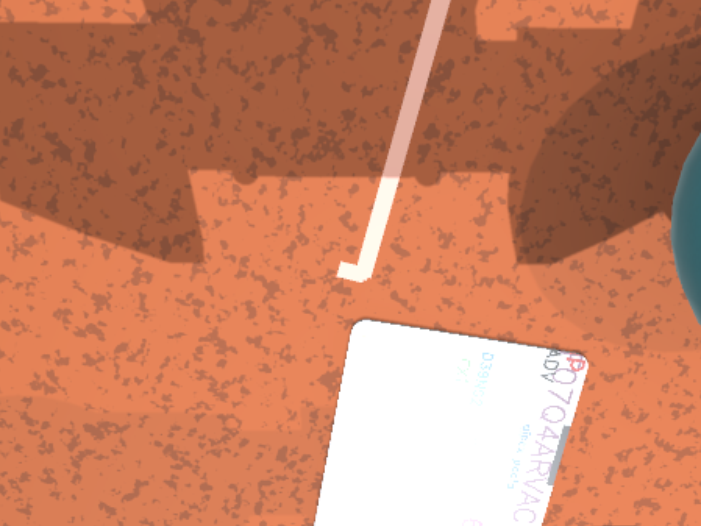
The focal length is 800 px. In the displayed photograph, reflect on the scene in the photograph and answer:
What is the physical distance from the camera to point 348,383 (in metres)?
0.182

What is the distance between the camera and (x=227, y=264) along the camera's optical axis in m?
0.173

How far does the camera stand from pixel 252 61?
0.523 feet

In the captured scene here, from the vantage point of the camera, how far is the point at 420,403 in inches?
7.23

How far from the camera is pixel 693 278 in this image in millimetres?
136

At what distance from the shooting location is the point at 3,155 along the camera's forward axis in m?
0.165

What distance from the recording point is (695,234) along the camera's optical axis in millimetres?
133

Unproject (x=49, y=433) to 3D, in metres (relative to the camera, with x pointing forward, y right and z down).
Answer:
(0.187, -0.069, 0.039)

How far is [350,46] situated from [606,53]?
0.051 metres

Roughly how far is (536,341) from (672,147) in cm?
5.0

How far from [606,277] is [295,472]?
8.4cm

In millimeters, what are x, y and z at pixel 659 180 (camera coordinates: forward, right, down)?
(167, 65, -17)

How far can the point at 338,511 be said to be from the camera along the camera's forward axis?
0.634 feet

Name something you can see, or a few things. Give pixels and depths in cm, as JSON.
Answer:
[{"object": "card", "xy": [436, 475], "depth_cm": 19.0}]
